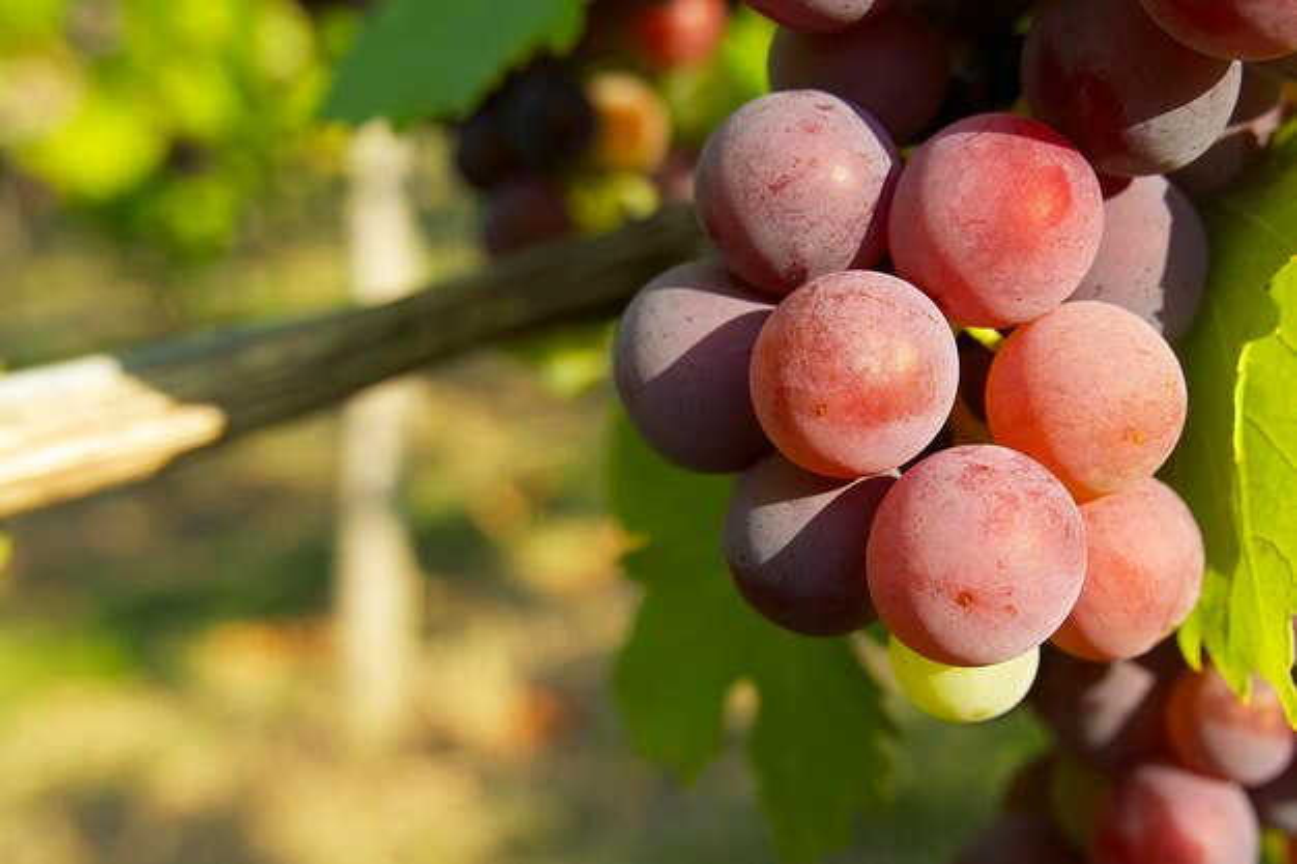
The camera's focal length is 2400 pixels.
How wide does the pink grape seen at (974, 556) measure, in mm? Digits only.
19

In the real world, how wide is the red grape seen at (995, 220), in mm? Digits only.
19

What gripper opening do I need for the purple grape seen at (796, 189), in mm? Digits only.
18

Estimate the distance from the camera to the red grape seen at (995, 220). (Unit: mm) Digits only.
216

